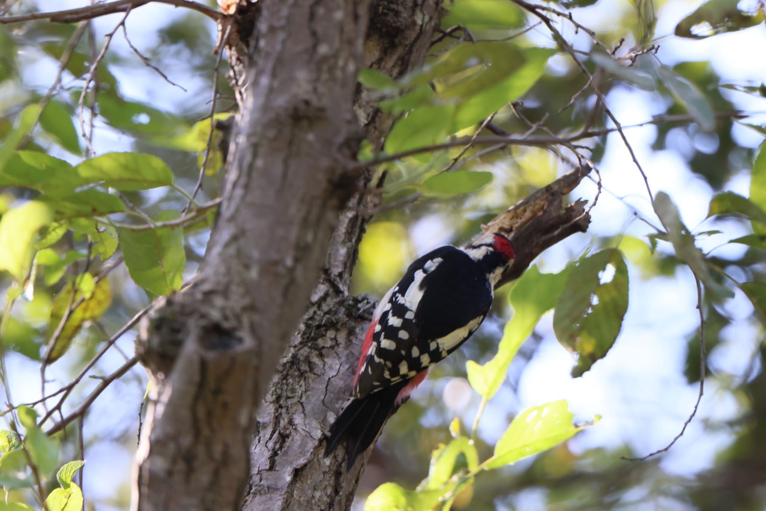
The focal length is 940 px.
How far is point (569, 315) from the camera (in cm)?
58.6
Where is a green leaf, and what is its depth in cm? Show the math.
Position in the image: (519, 325)
Edge pixels: (478, 391), (565, 269)
Size in the image = √((565 − 478)² + (391 − 269)²) = 150 px
Actual size ≈ 9.3 cm
Distance = focal length × actual size ÷ size in the image = 940 × 9.3 ÷ 150 = 58.3 cm
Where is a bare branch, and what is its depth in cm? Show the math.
Position in the image: (701, 377)
Edge pixels: (667, 450), (696, 274)
Size in the image = √((696 − 667)² + (450 − 274)²) = 178 px
Actual size ≈ 11.4 cm
Distance = focal length × actual size ÷ size in the image = 940 × 11.4 ÷ 178 = 60.2 cm
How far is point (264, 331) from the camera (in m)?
0.408
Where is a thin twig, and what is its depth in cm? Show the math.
Position in the image: (211, 122)
Edge pixels: (185, 213), (230, 23)
Size in the image = √((230 − 185)² + (213 − 23)²) = 195 px
Actual size ≈ 11.7 cm
Distance = focal length × actual size ÷ size in the image = 940 × 11.7 ÷ 195 = 56.4 cm
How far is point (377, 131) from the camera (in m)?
0.720
